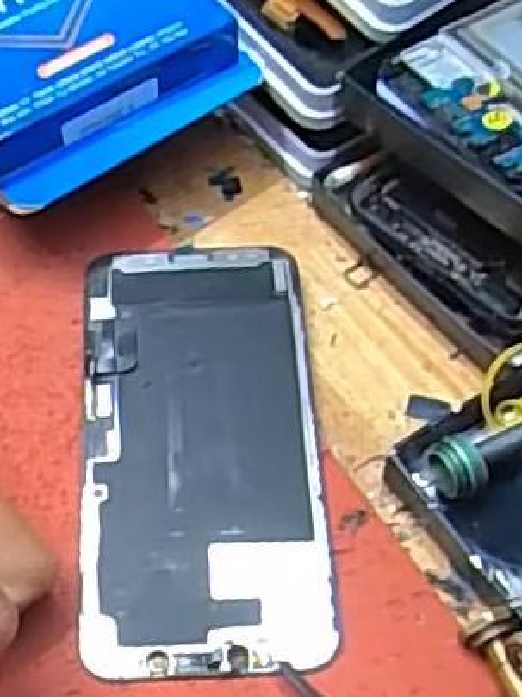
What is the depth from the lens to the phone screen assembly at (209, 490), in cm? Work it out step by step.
Edge pixels: (192, 248), (211, 677)
Actual size across the line of sight ≈ 12.5 cm
Size in pixels = sqrt((211 - 192)^2 + (677 - 248)^2) = 429 px
Focal length ≈ 1030 px
Depth = focal length * actual size / size in pixels = 1030 * 12.5 / 429 = 30.0 cm
